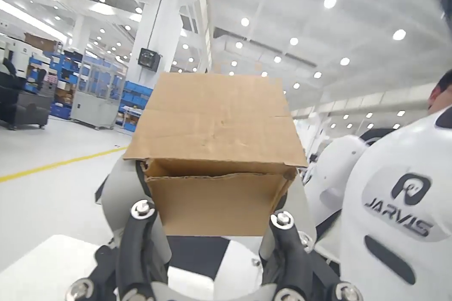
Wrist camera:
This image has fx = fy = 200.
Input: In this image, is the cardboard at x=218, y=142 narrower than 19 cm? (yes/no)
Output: yes
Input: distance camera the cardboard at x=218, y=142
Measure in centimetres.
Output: Roughly 10.1 cm from the viewpoint.
